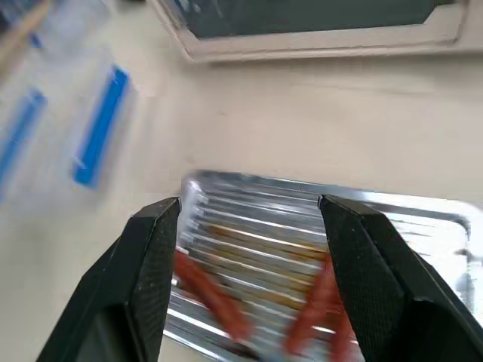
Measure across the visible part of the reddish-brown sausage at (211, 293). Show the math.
Physical size ≈ 1.6 cm
Opposite edges: (202, 302), (218, 287)
Size in the image = √((218 - 202)² + (302 - 287)²) = 22 px
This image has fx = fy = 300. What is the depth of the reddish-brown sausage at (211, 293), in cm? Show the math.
Distance from the camera = focal length · physical size / size in the image = 300 · 1.6 / 22 = 21.8 cm
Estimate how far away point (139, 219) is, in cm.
7.6
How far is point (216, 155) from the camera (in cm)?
28.4
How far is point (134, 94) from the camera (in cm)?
38.6
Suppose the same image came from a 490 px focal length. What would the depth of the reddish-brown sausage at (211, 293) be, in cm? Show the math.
Distance from the camera = focal length · physical size / size in the image = 490 · 1.6 / 22 = 35.6 cm
